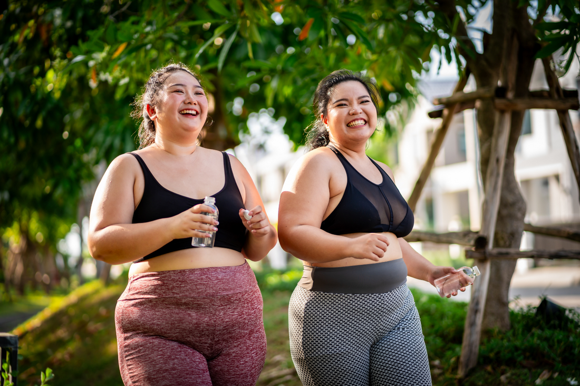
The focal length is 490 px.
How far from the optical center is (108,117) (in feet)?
18.9

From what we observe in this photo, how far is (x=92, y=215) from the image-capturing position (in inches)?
76.1

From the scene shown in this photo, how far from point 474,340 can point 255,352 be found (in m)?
2.37

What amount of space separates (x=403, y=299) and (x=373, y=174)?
603mm

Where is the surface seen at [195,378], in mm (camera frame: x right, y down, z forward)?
(-362, 716, 1881)

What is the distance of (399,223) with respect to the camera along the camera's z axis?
7.58ft

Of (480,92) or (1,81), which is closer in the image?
(480,92)

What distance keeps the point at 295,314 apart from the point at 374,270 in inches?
16.1

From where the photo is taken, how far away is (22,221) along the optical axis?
13.3 m

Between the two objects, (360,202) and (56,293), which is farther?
(56,293)

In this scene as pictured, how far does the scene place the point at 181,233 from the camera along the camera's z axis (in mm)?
1791

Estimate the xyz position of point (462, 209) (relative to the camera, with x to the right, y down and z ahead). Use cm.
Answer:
(831, 81, 2353)

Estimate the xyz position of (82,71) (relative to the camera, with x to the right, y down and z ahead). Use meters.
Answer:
(-2.00, -1.18, 4.72)

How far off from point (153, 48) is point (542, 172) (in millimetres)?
16735

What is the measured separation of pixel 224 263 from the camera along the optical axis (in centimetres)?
207

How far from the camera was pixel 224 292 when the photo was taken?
2006 mm

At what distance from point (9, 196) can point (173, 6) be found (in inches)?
180

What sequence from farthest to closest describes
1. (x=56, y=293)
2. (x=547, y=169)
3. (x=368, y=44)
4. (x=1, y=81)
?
(x=56, y=293) → (x=547, y=169) → (x=1, y=81) → (x=368, y=44)

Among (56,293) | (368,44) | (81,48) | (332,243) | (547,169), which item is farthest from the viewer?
(56,293)

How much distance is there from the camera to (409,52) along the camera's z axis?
4043 mm

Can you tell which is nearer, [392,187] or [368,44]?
[392,187]

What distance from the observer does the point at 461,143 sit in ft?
72.5

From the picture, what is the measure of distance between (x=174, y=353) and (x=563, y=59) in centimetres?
358
